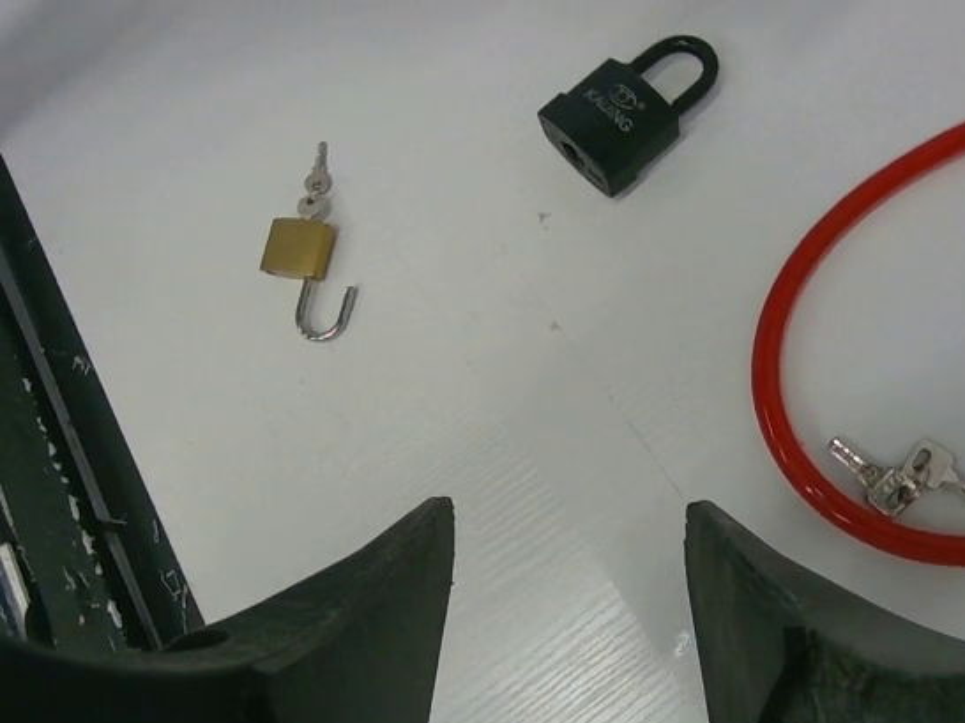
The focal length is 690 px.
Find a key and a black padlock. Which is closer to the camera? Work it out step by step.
Key: pixel (928, 464), depth: about 28.6 cm
Black padlock: pixel (614, 122), depth: about 32.9 cm
Comparison: 28.6 < 32.9
Closer to the camera: key
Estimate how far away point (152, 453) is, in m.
0.386
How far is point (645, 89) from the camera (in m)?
0.330
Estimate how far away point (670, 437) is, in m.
0.317
